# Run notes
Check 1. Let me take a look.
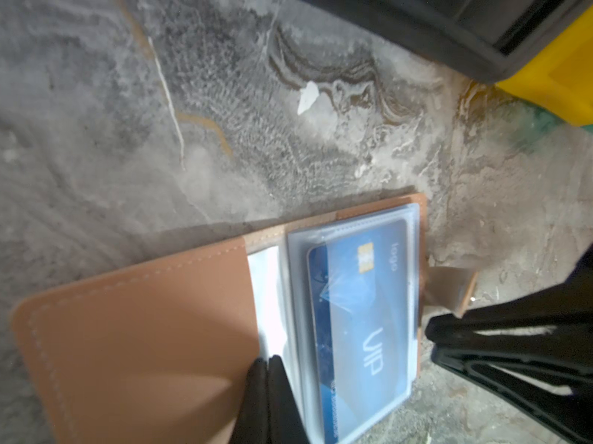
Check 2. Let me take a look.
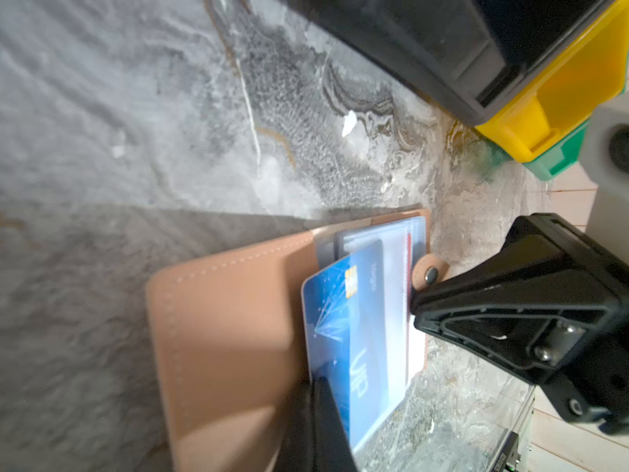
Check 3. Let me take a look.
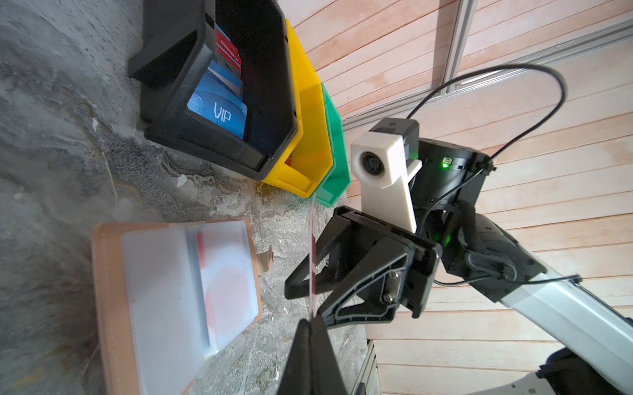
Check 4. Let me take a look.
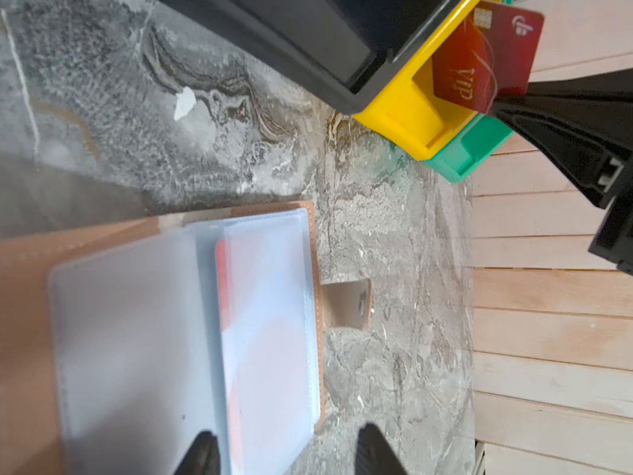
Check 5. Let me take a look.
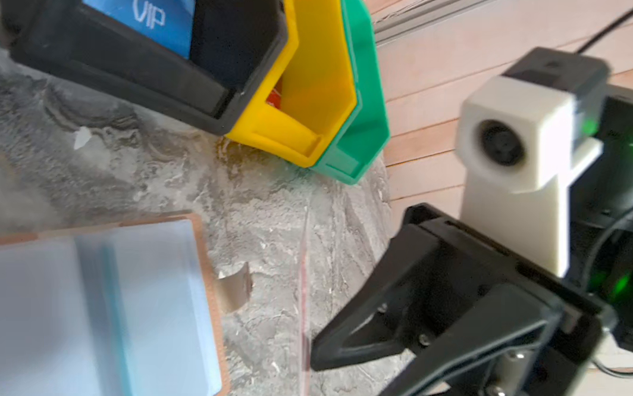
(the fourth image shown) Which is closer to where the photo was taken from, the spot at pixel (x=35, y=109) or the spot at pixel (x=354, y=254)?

The spot at pixel (x=35, y=109) is nearer the lens.

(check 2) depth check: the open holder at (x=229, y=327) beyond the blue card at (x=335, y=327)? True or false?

false

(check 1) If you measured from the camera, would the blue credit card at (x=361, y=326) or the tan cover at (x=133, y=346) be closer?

That's the tan cover.

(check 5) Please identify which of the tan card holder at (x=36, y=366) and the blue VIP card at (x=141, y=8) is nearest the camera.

Closer: the tan card holder

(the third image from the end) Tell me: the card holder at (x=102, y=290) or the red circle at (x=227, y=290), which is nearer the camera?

The card holder.

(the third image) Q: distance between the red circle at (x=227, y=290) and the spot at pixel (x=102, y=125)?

It comes to 14.5 cm.

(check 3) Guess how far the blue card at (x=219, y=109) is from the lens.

21.6 cm.

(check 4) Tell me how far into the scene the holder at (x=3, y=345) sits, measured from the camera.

About 7.9 cm.

